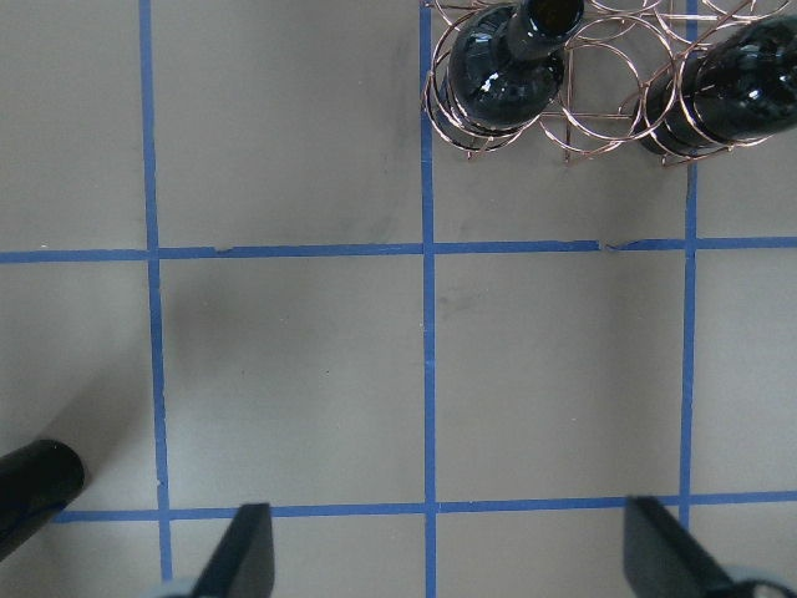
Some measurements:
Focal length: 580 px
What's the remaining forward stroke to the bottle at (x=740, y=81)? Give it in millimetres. Looking down the gripper's axis, the fingertips are behind the bottle at (x=740, y=81) by 210 mm.
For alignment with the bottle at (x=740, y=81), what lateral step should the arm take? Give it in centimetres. Relative to the jaws, the side-to-side position of the bottle at (x=740, y=81) is 19.7 cm to the right.
